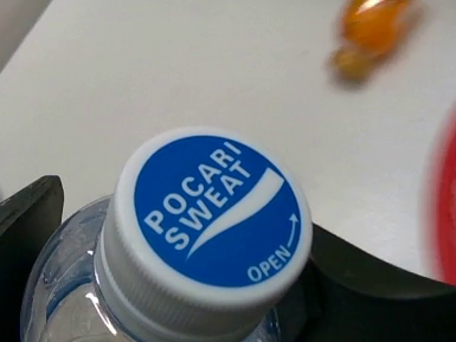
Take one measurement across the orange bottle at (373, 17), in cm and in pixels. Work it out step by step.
Physical span ≈ 6.9 cm
Endpoints: (348, 5), (405, 34)
Span in pixels = √((405 - 348)² + (34 - 5)²) = 64 px
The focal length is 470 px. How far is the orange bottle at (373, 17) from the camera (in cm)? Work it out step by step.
Depth = focal length × physical span / span in pixels = 470 × 6.9 / 64 = 50.7 cm
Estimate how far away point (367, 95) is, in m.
0.48
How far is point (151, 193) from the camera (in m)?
0.08
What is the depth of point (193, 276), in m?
0.07
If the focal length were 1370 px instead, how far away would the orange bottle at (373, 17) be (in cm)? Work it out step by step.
Depth = focal length × physical span / span in pixels = 1370 × 6.9 / 64 = 147.7 cm
